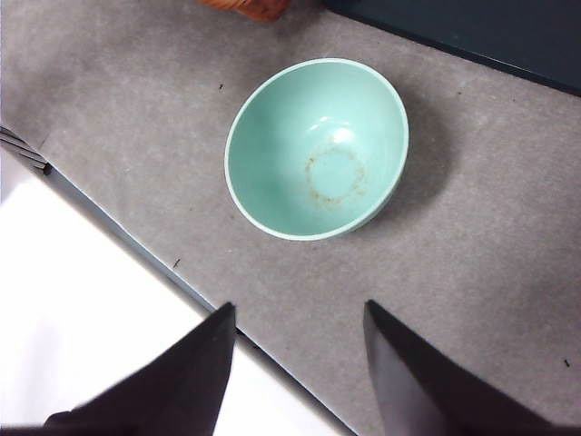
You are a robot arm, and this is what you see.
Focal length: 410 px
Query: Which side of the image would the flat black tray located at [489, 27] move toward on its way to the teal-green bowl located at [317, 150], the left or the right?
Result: left
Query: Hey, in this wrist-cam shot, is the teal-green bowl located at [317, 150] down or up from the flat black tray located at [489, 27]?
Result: down
